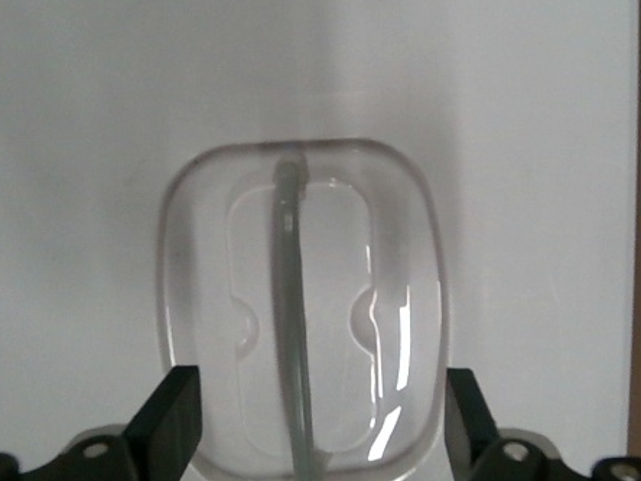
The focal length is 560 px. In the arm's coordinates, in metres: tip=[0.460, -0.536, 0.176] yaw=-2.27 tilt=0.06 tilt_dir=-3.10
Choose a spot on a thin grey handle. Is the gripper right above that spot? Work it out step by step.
Thin grey handle: at (292, 166)
Where the gripper would land: (323, 368)
Gap right in the picture ≈ -0.007 m
Gap up in the picture ≈ 0.069 m
Picture right, in the arm's axes = (cos(yaw), sin(yaw)) = (cos(-2.27), sin(-2.27)) = (-0.644, -0.765)
Picture up, in the arm's axes = (-sin(yaw), cos(yaw)) = (0.765, -0.644)
Move = gap right × picture right + gap up × picture up = -0.007 × (-0.644, -0.765) + 0.069 × (0.765, -0.644) = (0.057, -0.039) m
New position = tip + move = (0.460, -0.536) + (0.057, -0.039) = (0.517, -0.575) m
Length of the move = √(0.057² + (-0.039)²) = 0.069 m
Lined up (within 0.02 m)? 0.069 ≥ 0.02, so no
